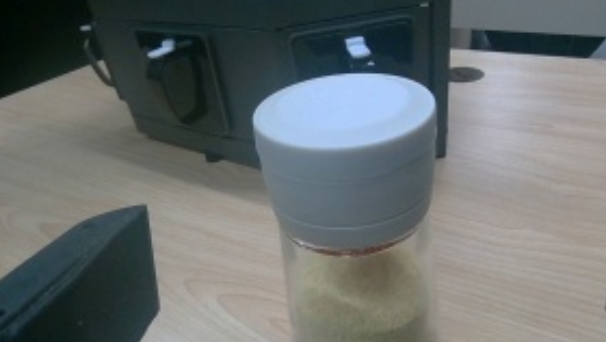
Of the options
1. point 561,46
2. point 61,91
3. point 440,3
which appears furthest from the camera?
point 561,46

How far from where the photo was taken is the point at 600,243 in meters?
0.31

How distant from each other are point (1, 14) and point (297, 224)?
0.97m

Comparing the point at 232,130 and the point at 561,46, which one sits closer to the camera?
the point at 232,130

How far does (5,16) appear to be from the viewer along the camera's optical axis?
91.6 centimetres

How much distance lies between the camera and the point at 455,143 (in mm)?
459

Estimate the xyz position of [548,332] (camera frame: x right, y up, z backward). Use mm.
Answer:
(140, -92, -255)

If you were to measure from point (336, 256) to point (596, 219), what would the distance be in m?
0.26

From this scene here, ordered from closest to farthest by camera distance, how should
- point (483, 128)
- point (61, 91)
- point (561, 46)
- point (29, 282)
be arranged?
1. point (29, 282)
2. point (483, 128)
3. point (61, 91)
4. point (561, 46)

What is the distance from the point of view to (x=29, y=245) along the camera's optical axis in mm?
407

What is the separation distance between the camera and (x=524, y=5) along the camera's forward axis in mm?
1614

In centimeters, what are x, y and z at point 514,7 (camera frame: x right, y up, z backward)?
(75.6, 58.5, -164.5)

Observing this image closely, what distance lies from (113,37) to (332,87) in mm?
392

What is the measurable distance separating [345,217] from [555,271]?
0.21m

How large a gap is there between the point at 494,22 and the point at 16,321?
6.249 feet

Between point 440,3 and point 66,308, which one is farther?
point 440,3

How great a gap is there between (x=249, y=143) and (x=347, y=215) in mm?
292

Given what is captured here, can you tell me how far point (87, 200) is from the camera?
1.513ft

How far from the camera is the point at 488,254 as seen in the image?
31.7 cm

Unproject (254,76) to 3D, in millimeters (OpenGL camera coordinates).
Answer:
(-38, 76, -390)

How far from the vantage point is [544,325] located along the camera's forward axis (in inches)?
10.20

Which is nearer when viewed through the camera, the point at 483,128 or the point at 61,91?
the point at 483,128

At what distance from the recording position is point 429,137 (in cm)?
15.9
